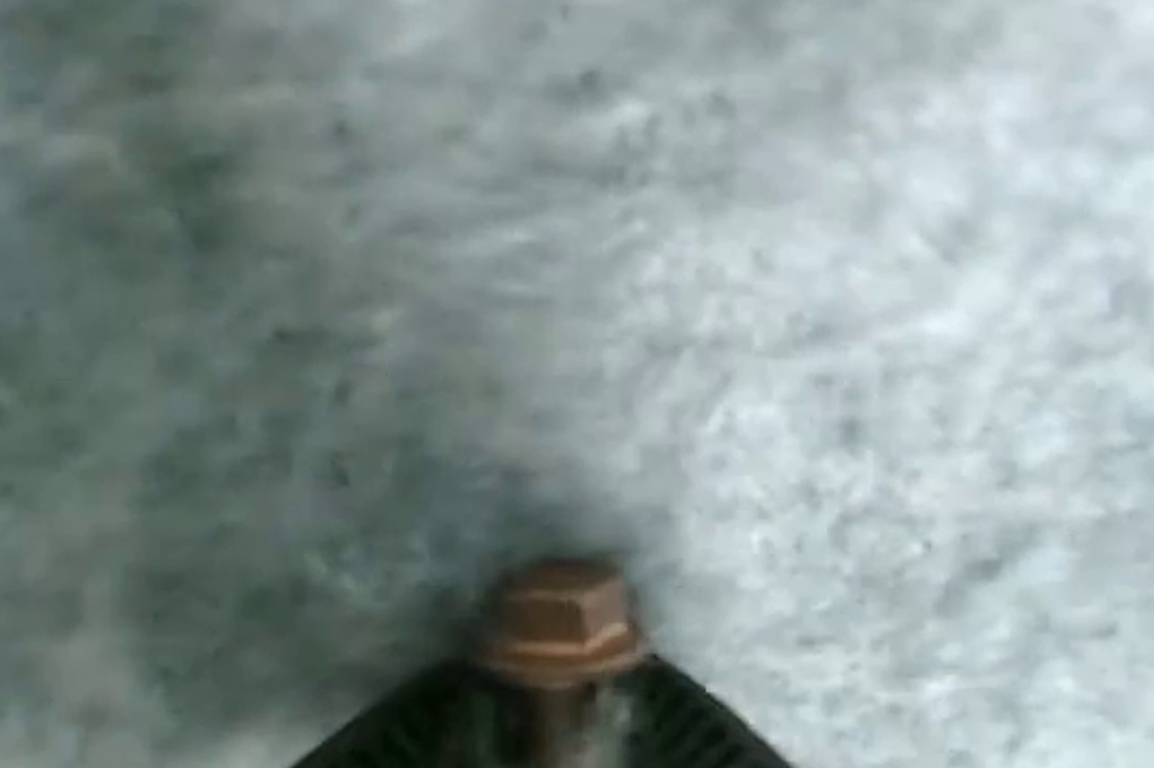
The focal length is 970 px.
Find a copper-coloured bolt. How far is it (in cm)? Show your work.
Location: (561, 621)
Edges: (479, 626), (641, 626)
Span in pixels = 641 - 479 = 162 px
Physical span ~ 2.0 cm
Depth = focal length * physical span / span in pixels = 970 * 2.0 / 162 = 12.0 cm
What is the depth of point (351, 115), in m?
0.105
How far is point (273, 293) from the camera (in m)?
0.110
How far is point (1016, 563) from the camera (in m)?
0.118
